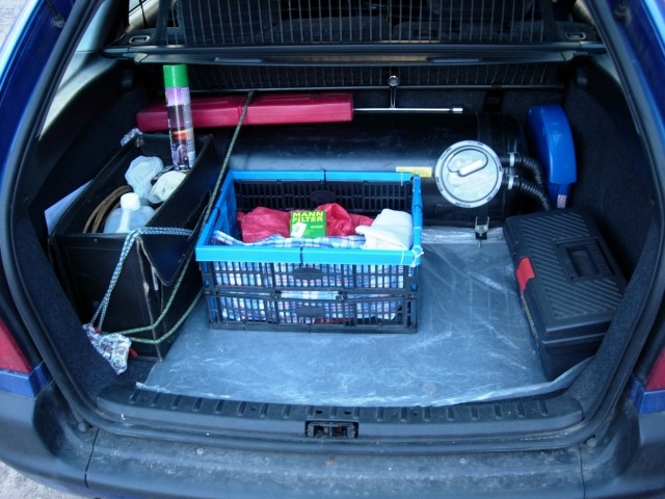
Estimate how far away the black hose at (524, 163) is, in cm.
187.0
